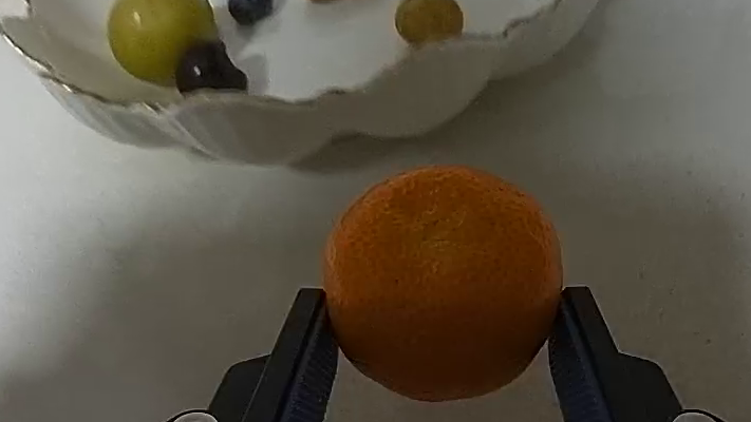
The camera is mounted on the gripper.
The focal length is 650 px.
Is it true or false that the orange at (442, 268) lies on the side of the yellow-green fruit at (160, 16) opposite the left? True
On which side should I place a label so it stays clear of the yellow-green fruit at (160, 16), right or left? Right
